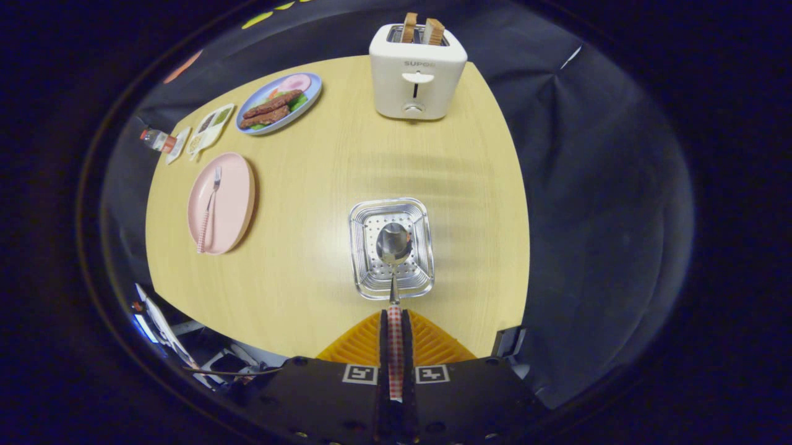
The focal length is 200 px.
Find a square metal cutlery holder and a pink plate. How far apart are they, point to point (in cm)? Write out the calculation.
Square metal cutlery holder: pixel (421, 272), depth ≈ 27.7 cm
Pink plate: pixel (232, 198), depth ≈ 26.4 cm
Gap across the image ≈ 36.7 cm
Depth gap = 27.7 - 26.4 = 1.3 cm
Total distance = √(gap across the image² + depth gap²) = √(36.7² + 1.3²) = 36.7 cm
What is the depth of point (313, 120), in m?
0.298
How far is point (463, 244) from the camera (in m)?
0.289
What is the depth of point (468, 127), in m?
0.315
